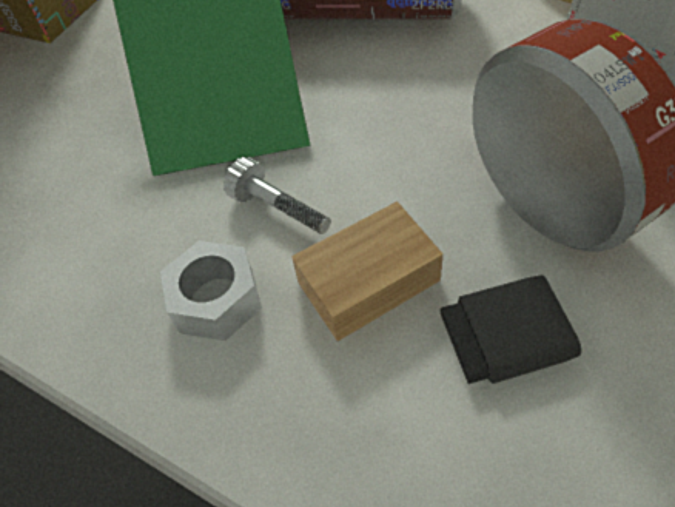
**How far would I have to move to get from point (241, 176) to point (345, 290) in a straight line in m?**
0.075 m

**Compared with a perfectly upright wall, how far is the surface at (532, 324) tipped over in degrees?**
90°

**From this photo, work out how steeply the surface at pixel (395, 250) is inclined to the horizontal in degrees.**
0°

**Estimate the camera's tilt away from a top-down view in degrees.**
35°

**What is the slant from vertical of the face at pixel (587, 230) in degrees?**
0°

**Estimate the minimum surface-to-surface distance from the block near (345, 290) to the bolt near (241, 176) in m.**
0.011 m

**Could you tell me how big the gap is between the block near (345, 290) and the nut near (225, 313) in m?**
0.016 m

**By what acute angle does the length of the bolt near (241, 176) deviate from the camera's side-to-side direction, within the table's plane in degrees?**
38°

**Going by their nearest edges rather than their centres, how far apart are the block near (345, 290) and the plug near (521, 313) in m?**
0.013 m

